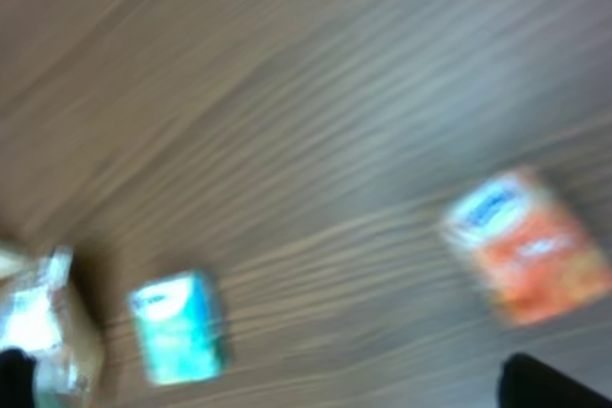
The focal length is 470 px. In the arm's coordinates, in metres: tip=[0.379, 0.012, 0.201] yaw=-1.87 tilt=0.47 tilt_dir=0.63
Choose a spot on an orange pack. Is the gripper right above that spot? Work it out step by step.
Orange pack: pixel (526, 245)
Where the gripper would land: (412, 211)
Offset right in the image ≈ 0.061 m
Offset up in the image ≈ -0.008 m
Image right, in the arm's axes = (cos(yaw), sin(yaw)) = (cos(-1.87), sin(-1.87)) = (-0.295, -0.956)
Image up, in the arm's axes = (-sin(yaw), cos(yaw)) = (0.956, -0.295)
Move = offset right × image right + offset up × image up = 0.061 × (-0.295, -0.956) + (-0.008) × (0.956, -0.295) = (-0.026, -0.056) m
Goal = tip + move = (0.379, 0.012) + (-0.026, -0.056) = (0.353, -0.044) m
Length of the move = √((-0.026)² + (-0.056)²) = 0.062 m
Lined up (within 0.02 m)? 0.062 ≥ 0.02, so no
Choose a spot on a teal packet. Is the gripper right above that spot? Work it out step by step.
Teal packet: pixel (171, 305)
Where the gripper would land: (412, 211)
Offset right in the image ≈ -0.158 m
Offset up in the image ≈ -0.074 m
Image right, in the arm's axes = (cos(yaw), sin(yaw)) = (cos(-1.87), sin(-1.87)) = (-0.295, -0.956)
Image up, in the arm's axes = (-sin(yaw), cos(yaw)) = (0.956, -0.295)
Move = offset right × image right + offset up × image up = -0.158 × (-0.295, -0.956) + (-0.074) × (0.956, -0.295) = (-0.024, 0.173) m
Goal = tip + move = (0.379, 0.012) + (-0.024, 0.173) = (0.355, 0.185) m
Length of the move = √((-0.024)² + 0.173²) = 0.175 m
Lined up (within 0.02 m)? 0.175 ≥ 0.02, so no
